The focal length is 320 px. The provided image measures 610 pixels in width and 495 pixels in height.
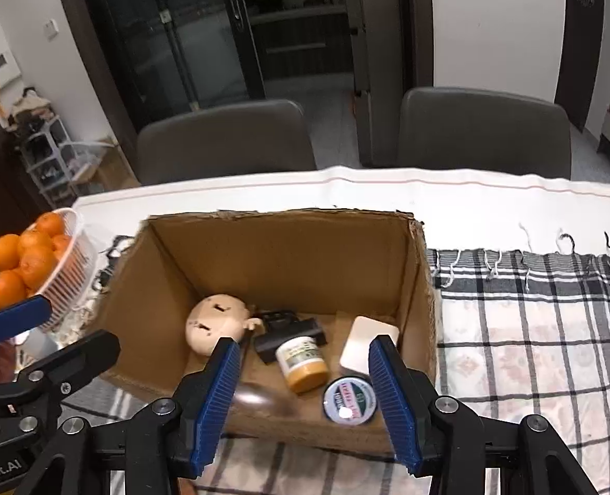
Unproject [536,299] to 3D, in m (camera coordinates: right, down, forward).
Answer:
(0.276, 0.059, 0.307)

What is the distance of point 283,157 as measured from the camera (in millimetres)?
552

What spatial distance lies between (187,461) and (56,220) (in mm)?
608

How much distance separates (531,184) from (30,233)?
0.84 metres

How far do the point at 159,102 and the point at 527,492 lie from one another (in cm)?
177.1

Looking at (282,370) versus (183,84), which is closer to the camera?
(282,370)

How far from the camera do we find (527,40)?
0.84m

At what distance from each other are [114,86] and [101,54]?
19.7 cm

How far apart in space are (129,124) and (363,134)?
1.26m

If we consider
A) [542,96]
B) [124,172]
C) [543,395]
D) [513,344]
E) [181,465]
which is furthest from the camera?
[124,172]

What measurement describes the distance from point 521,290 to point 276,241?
0.29m

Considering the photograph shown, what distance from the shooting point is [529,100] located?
0.46m

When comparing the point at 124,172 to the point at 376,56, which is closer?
the point at 376,56

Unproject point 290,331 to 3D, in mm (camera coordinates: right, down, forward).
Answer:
(-14, 80, 299)

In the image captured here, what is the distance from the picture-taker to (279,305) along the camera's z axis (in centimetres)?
33.1

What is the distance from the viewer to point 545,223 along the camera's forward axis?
0.38m

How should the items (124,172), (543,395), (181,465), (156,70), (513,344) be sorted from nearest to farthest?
(181,465) → (543,395) → (513,344) → (156,70) → (124,172)

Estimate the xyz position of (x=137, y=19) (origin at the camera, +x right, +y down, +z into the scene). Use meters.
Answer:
(-0.765, -1.068, 1.056)

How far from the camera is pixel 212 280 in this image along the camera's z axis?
1.052 feet

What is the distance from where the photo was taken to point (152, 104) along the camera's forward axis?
1.41 metres

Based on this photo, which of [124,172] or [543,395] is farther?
[124,172]

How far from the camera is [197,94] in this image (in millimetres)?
1374

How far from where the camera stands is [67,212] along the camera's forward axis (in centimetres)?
48.3
